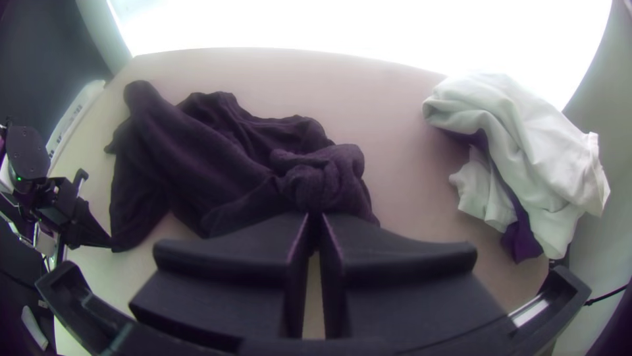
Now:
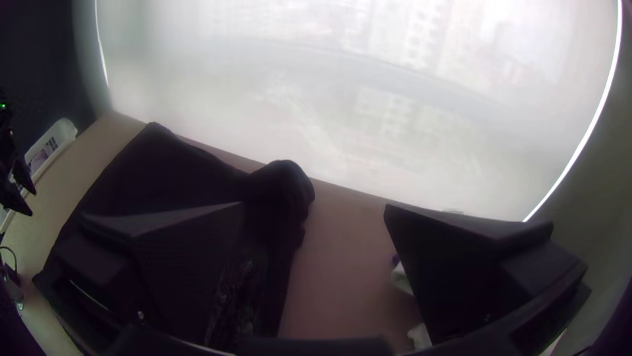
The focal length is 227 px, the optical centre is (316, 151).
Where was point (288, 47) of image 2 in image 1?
out of view
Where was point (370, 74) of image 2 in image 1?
out of view
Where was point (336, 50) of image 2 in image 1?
out of view
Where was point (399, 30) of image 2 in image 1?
out of view
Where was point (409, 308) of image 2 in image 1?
[447, 155]
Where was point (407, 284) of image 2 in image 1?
[439, 118]
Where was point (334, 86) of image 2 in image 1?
out of view
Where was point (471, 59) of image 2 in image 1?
out of view
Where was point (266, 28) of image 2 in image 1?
out of view
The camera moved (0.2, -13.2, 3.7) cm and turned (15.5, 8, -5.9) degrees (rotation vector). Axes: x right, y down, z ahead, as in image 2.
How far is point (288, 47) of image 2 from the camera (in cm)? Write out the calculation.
Same point in image 1: out of view, so can't triangulate
Depth ≈ 46.8 cm
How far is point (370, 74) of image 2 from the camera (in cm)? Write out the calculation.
Same point in image 1: out of view, so can't triangulate
Depth ≈ 46.1 cm
